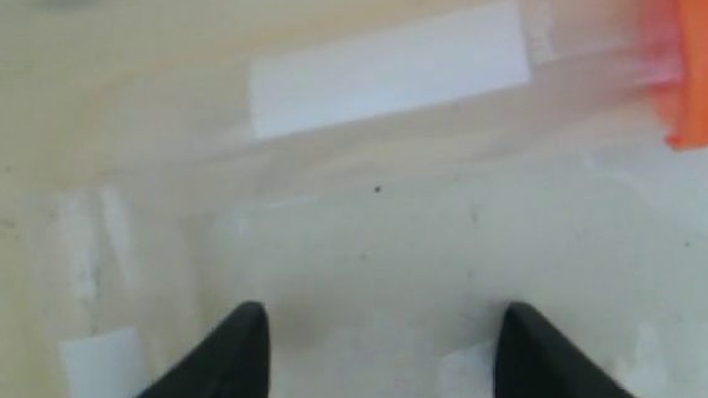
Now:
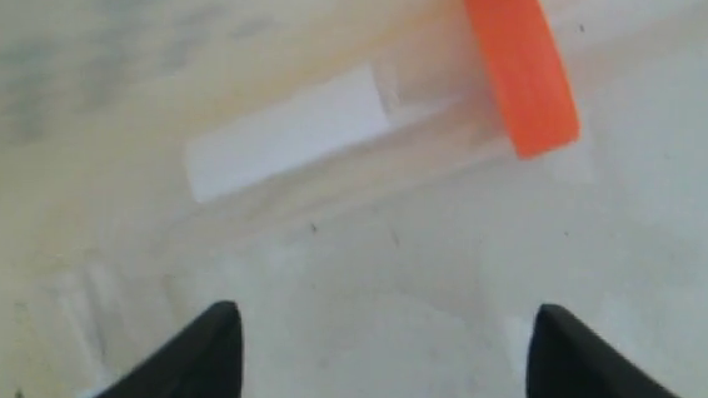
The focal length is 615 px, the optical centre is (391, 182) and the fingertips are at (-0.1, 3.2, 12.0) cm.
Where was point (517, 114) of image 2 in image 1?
out of view
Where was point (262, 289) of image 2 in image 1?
[301, 253]
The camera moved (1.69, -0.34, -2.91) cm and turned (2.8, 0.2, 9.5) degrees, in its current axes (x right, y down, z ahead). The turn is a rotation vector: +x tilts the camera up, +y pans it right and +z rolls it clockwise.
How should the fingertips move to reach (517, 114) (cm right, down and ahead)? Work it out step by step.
Match in image 1: out of view, so can't triangulate
Estimated depth ≈ 11.4 cm
Right of the camera = (x - centre x) × depth / focal length = (517 - 391) × 11.4 / 615 = 2.3 cm
Down from the camera = (y - centre y) × depth / focal length = (114 - 182) × 11.4 / 615 = -1.3 cm
From the fingertips = (right, down, depth) - fingertips = (2.3, -1.3, 11.4) - (-0.1, 3.2, 12.0) = (2.4, -4.5, -0.6) cm
Between the fingers? no
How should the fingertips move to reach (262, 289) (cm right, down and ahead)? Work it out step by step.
Match in image 1: (301, 253)
Lens distortion: small
Without the rotation = (301, 253) rotated by (-2.8, -0.2, -9.5) degrees = (314, 298)
Disparity in x = 314 - 262 = 52 px
Pixels from centre = 314 - 391 = -77 px
Depth = (focal length × move right - pixels from centre × move ahead) / disparity = (615 × 1.69 - (-77) × (-2.91)) / 52 = (1039.35 - 224.07) / 52 = 815.28 / 52 = 15.7 cm
Right of the camera = (x - centre x) × depth / focal length = (262 - 391) × 15.7 / 615 = -3.3 cm
Down from the camera = (y - centre y) × depth / focal length = (289 - 182) × 15.7 / 615 = 2.7 cm
From the fingertips = (right, down, depth) - fingertips = (-3.3, 2.7, 15.7) - (-0.1, 3.2, 12.0) = (-3.2, -0.5, 3.7) cm
Between the fingers? no
